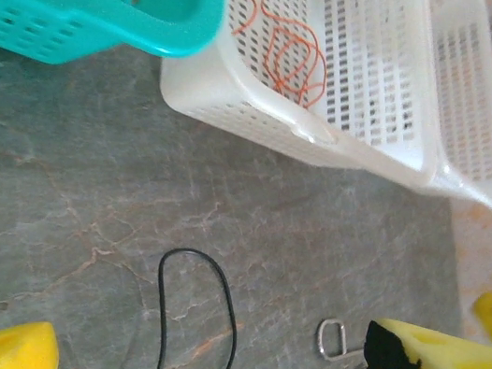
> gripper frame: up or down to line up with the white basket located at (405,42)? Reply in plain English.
In the gripper frame, pointing straight at the white basket located at (405,42) requires the gripper to move up.
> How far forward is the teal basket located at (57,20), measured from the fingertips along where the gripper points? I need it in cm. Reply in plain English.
The approach-axis offset between the TCP and the teal basket located at (57,20) is 5.9 cm.
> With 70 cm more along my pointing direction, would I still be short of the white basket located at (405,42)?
No.
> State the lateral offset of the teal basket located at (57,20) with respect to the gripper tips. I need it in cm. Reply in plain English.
Taken left-right from the claw, the teal basket located at (57,20) is located 4.8 cm to the left.
